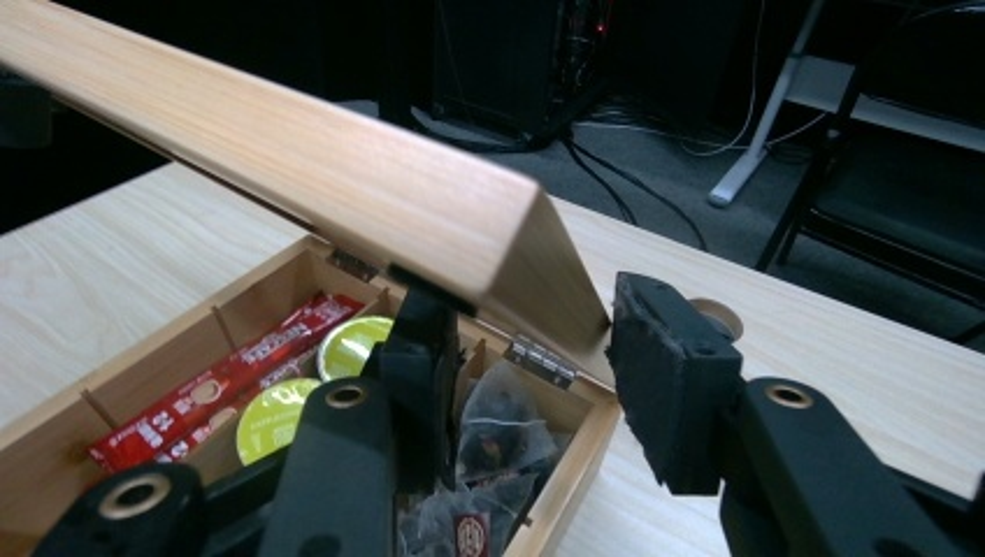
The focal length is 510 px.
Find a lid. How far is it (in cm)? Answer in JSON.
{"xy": [407, 203], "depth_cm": 5.8}
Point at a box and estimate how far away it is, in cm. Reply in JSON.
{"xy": [49, 469], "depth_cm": 24.2}
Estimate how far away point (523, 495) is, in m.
0.228
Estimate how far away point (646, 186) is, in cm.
172.5
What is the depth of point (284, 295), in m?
0.326
